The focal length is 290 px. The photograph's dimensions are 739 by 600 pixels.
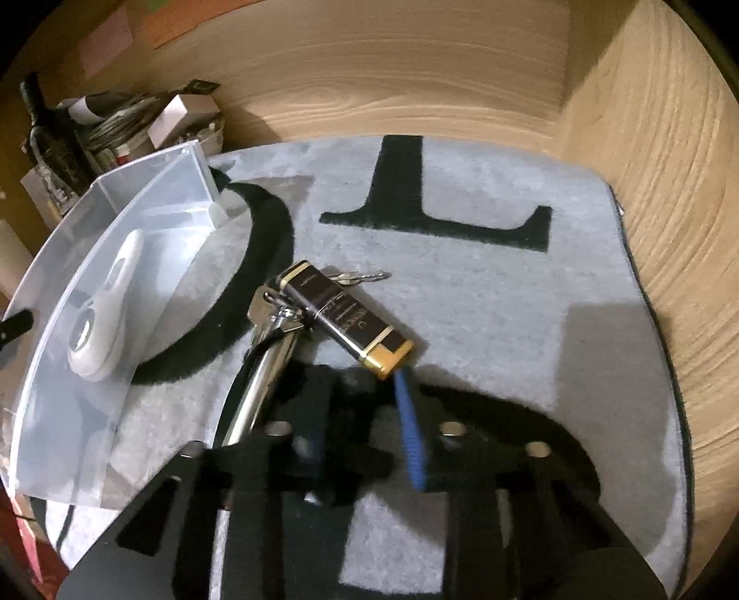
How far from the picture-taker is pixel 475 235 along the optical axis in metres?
0.178

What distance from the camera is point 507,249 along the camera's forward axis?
0.168 metres

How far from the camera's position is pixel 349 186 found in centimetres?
21.9

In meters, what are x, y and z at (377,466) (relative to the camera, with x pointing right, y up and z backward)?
(0.006, -0.063, -0.100)

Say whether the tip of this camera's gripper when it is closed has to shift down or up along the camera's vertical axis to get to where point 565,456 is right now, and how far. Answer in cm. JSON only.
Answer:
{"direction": "down", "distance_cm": 3.2}

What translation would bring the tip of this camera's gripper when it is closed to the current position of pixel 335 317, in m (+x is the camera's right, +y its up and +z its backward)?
(-0.014, 0.031, -0.006)

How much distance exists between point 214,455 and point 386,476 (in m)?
0.068

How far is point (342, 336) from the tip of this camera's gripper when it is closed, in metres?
0.025

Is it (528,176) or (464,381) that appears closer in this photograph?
(464,381)

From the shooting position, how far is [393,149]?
9.63 inches

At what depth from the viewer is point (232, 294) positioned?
16.7 cm

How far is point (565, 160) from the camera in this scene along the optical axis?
235 millimetres

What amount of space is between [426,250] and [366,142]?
0.163 m

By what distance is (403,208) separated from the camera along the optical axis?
0.648 feet

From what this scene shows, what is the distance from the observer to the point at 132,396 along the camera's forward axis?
0.422 ft

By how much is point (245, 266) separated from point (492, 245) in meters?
0.165

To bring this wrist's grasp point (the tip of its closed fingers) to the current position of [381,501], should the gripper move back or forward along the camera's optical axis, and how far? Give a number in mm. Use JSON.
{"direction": "back", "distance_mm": 33}

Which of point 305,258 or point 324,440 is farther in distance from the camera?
point 305,258

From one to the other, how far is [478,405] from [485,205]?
0.496 feet

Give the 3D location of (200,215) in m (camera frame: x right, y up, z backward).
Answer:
(-0.136, 0.077, -0.203)

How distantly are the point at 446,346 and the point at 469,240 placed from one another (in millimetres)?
80

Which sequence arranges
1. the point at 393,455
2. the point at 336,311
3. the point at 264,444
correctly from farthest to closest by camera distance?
the point at 336,311, the point at 393,455, the point at 264,444

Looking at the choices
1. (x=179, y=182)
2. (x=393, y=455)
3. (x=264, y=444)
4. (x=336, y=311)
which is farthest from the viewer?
(x=179, y=182)

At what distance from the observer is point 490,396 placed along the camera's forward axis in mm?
117

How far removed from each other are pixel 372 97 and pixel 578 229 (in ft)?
0.856

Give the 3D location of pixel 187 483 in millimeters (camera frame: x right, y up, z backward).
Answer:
(-44, -44, -51)

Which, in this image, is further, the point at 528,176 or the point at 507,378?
the point at 528,176
